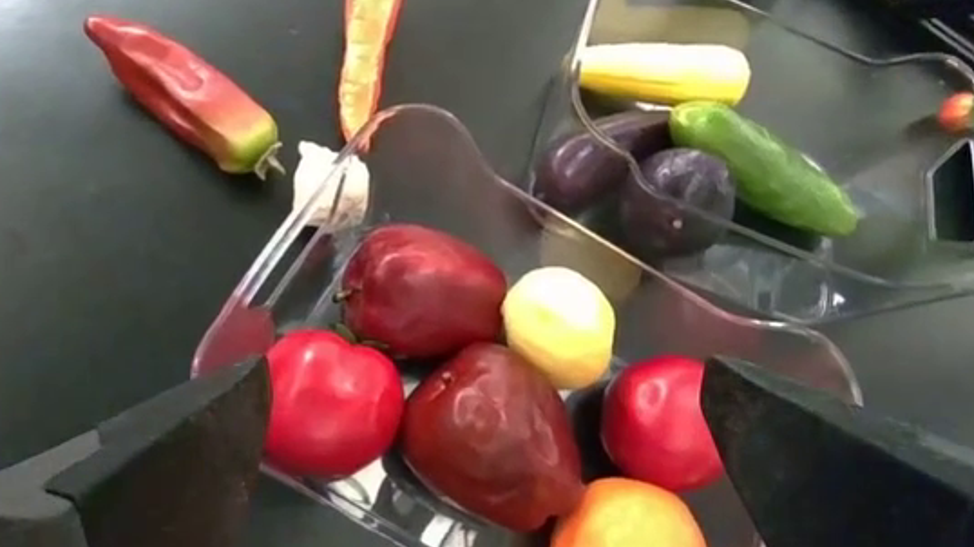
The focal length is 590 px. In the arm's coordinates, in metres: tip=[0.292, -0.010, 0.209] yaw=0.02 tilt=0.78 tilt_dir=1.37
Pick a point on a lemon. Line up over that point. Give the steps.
Lemon: at (562, 323)
Spot straight below the gripper: (373, 480)
Error right in the image ≈ 0.078 m
Error up in the image ≈ 0.065 m
Image right, in the arm's axes = (cos(yaw), sin(yaw)) = (cos(0.02), sin(0.02)) = (1.000, 0.020)
Image up, in the arm's axes = (-sin(yaw), cos(yaw)) = (-0.020, 1.000)
Move = error right * image right + error up * image up = 0.078 * (1.000, 0.020) + 0.065 * (-0.020, 1.000) = (0.077, 0.067) m
Target = tip + move = (0.292, -0.010) + (0.077, 0.067) = (0.369, 0.057) m
Distance to move = sqrt(0.077^2 + 0.067^2) = 0.102 m
Already lined up (within 0.02 m)? 0.102 >= 0.02, so no
